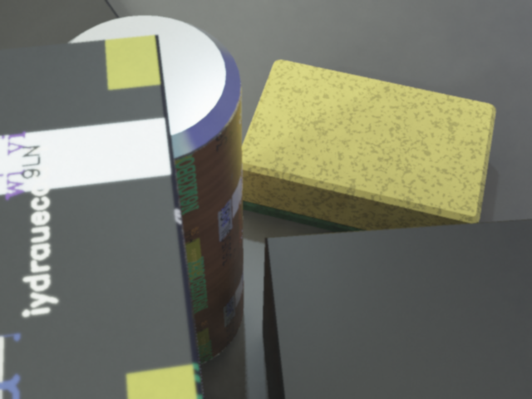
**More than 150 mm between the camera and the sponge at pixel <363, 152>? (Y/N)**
Y.

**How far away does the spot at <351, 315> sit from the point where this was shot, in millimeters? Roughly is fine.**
Roughly 239 mm.

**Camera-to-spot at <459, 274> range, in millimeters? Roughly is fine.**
Roughly 248 mm.

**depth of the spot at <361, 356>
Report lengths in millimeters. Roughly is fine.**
Roughly 232 mm.

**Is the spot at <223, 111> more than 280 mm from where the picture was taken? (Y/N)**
N.

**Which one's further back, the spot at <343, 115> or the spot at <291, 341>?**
The spot at <343, 115>.

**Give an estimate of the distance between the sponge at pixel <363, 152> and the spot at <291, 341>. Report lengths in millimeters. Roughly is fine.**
Roughly 114 mm.

